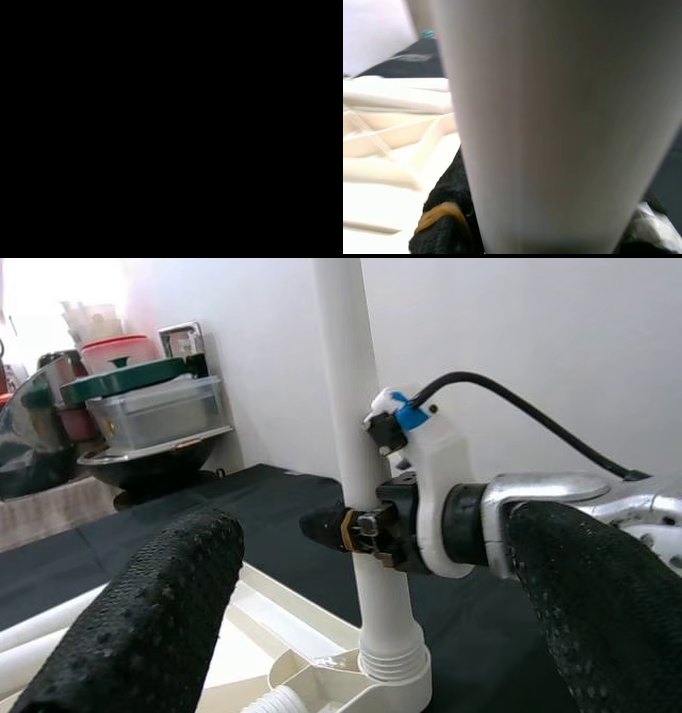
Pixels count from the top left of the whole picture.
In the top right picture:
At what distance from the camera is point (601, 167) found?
5.3 centimetres

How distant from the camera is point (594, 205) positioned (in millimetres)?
60

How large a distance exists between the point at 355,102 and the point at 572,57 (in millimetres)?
378

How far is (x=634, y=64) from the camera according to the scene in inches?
1.67

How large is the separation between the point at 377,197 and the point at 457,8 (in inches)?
8.82

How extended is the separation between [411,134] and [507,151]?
10.07 inches

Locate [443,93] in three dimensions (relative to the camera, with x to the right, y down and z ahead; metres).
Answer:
(-0.099, -0.046, 0.314)

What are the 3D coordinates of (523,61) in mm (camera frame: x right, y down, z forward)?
(2, -13, 43)

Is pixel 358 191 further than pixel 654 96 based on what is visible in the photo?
Yes

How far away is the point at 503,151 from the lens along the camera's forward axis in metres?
0.054

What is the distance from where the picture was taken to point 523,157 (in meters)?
0.053

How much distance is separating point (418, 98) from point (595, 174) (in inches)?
11.59

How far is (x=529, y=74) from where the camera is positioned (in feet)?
0.145

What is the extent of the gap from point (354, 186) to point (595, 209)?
24.7 cm

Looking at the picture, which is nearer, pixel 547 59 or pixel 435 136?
pixel 547 59

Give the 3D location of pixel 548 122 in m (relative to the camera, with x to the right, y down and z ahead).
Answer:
(0.008, -0.001, 0.048)

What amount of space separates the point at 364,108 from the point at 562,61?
365 millimetres

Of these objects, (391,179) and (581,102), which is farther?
(391,179)

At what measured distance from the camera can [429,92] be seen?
32.0 centimetres

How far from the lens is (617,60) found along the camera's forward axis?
4.2cm

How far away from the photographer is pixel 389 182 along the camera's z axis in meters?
0.221
